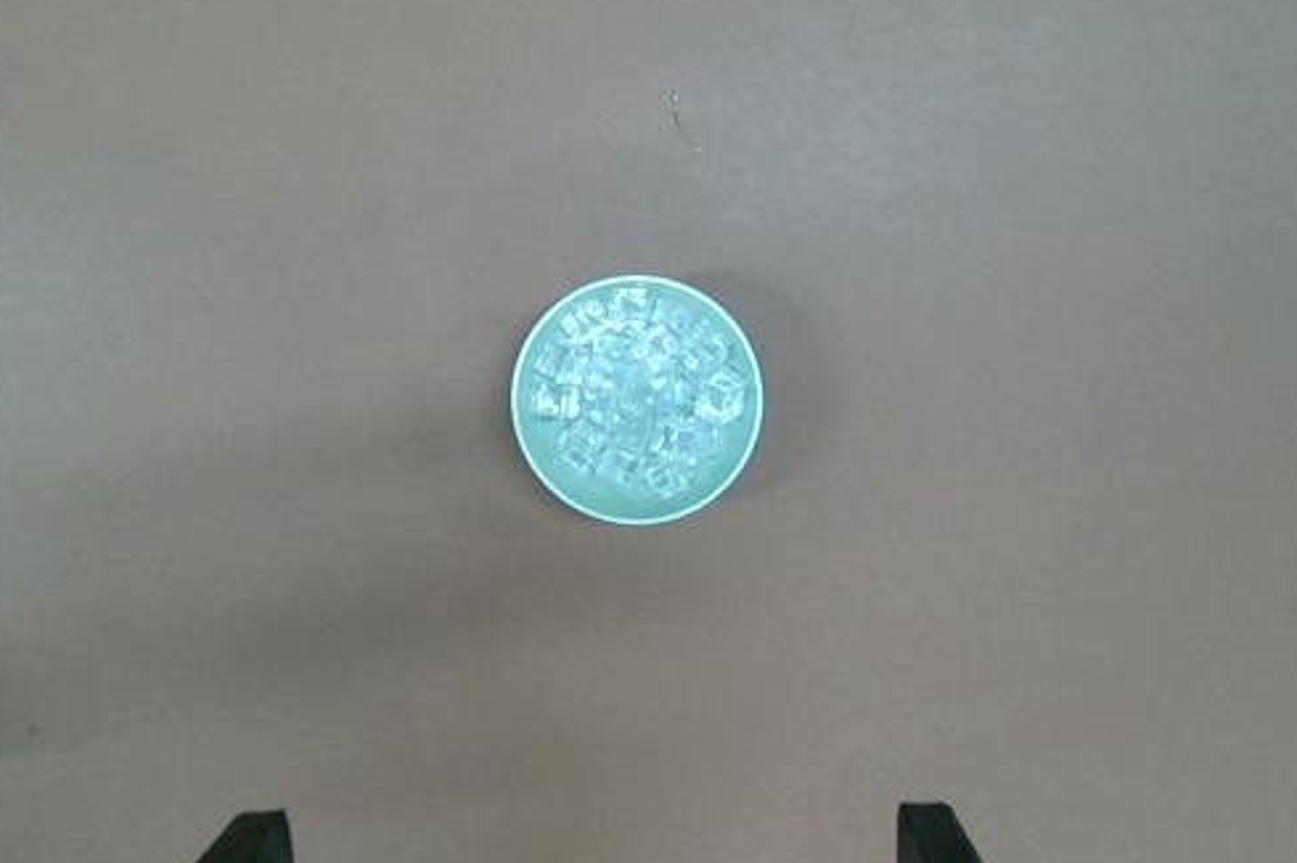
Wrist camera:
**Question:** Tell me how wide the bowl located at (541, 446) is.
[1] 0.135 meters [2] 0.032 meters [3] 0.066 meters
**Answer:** [1]

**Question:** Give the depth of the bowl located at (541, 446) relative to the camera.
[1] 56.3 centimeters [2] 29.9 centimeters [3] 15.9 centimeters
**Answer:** [1]

